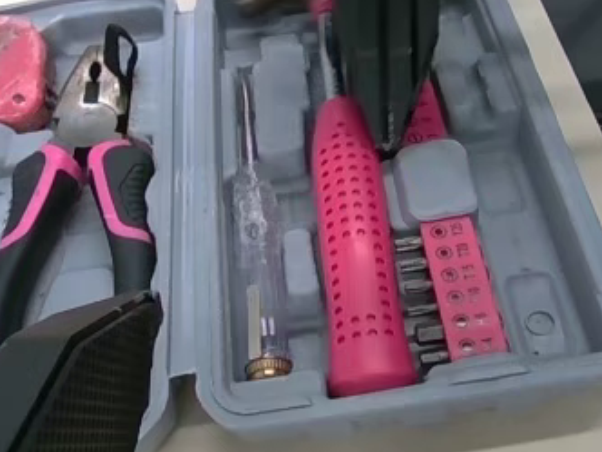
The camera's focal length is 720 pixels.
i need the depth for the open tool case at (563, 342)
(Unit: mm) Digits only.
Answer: 194
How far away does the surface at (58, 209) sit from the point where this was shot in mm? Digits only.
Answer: 242
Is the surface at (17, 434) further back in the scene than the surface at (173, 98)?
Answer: No.
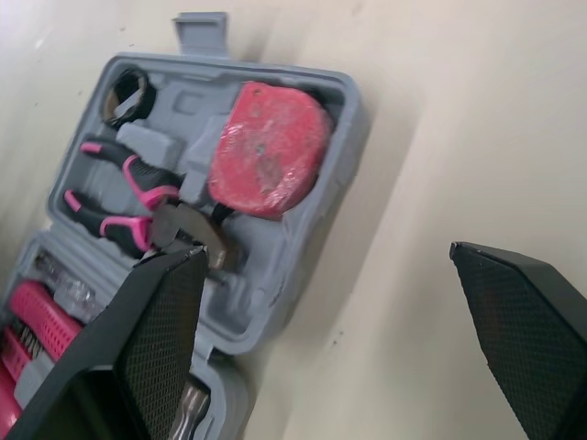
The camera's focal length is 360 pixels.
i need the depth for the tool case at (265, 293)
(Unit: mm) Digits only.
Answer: 138
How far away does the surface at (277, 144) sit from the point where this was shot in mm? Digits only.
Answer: 147
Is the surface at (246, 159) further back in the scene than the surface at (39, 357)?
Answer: No.
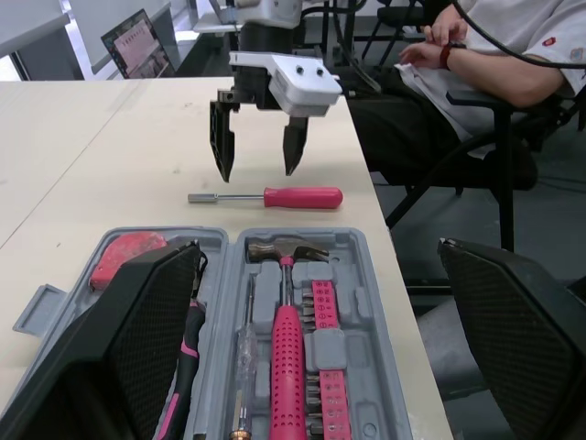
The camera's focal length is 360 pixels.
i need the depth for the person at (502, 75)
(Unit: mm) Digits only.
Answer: 796
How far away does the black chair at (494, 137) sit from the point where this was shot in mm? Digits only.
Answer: 910
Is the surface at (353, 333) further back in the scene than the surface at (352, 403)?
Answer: Yes.
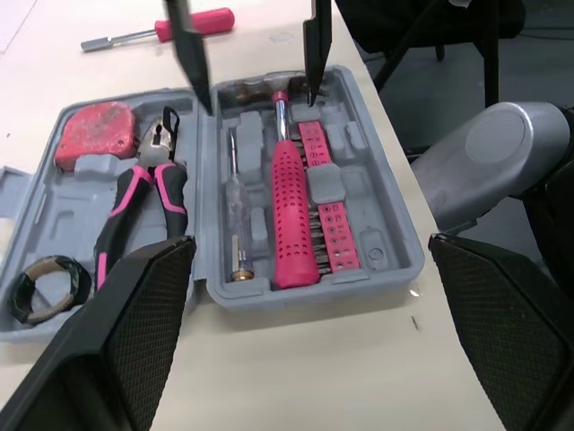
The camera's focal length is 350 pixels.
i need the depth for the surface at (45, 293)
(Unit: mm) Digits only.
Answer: 209
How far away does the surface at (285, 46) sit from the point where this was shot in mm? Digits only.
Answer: 363
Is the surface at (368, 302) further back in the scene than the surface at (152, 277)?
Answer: Yes.
